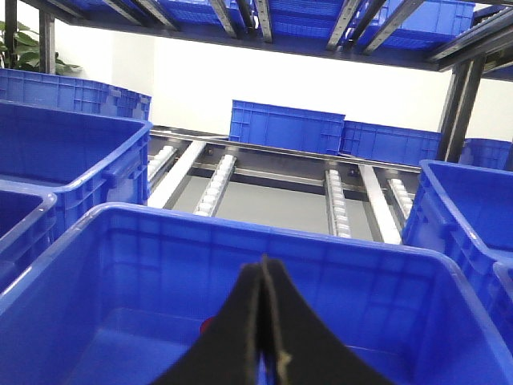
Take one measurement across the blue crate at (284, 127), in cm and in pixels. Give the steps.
Real span ≈ 39.0 cm
Edge pixels: (232, 120), (341, 135)
Span in pixels = √((341 − 232)² + (135 − 120)²) = 110 px
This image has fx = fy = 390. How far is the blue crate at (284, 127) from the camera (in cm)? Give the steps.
Depth = focal length × real span / span in pixels = 390 × 39.0 / 110 = 138.3 cm
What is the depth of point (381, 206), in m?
0.873
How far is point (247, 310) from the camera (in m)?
0.086
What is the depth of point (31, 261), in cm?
42.6
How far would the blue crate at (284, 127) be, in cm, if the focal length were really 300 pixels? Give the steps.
Depth = focal length × real span / span in pixels = 300 × 39.0 / 110 = 106.4 cm
